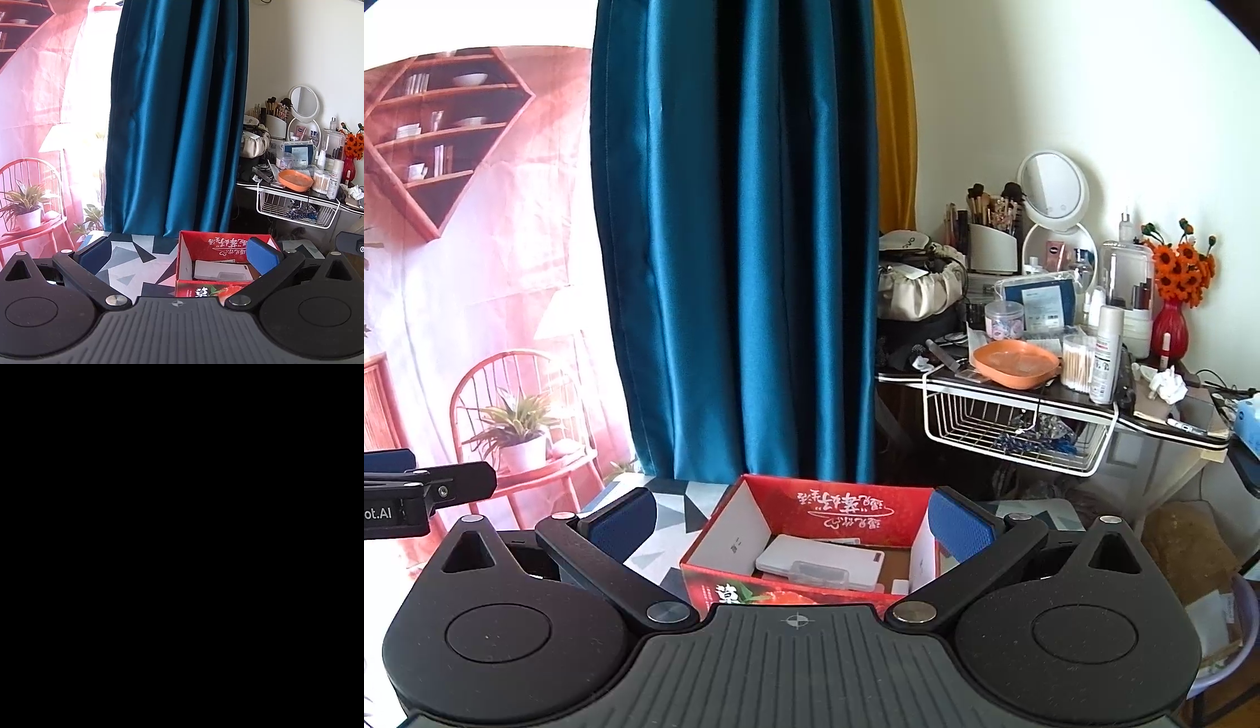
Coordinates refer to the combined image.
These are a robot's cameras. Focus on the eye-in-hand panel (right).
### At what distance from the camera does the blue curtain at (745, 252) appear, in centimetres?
approximately 63.8 centimetres

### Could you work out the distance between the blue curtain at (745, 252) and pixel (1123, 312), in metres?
approximately 0.604 metres

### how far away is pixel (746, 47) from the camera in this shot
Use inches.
approximately 19.4 inches

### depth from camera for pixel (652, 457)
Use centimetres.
approximately 87.8 centimetres

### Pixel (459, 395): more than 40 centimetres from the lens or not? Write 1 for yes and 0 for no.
1

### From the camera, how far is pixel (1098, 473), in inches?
approximately 38.3 inches

